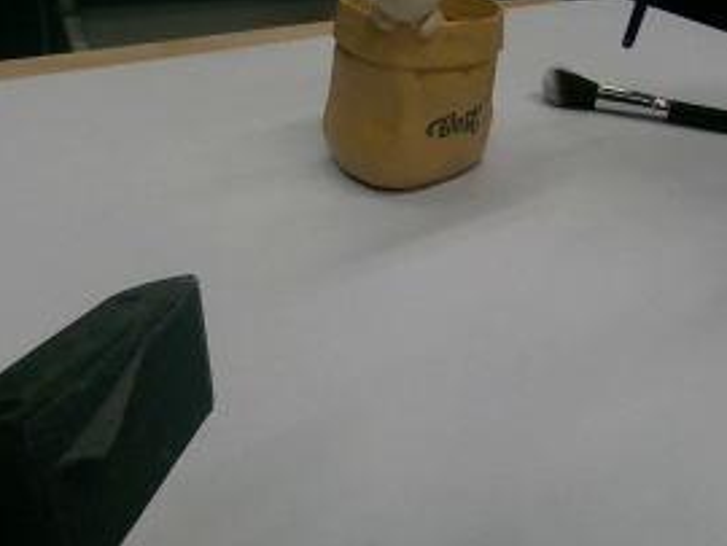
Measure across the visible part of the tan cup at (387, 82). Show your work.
True size ≈ 7.5 cm
Edges: (331, 76), (491, 95)
Size in the image = sqrt((491 - 331)^2 + (95 - 76)^2) = 161 px
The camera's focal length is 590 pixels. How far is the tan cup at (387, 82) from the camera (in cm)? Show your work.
Depth = focal length * true size / size in the image = 590 * 7.5 / 161 = 27.5 cm
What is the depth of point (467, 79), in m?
0.260
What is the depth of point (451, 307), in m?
0.218
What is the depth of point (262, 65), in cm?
39.8
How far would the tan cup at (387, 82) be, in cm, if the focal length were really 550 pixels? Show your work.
Depth = focal length * true size / size in the image = 550 * 7.5 / 161 = 25.6 cm
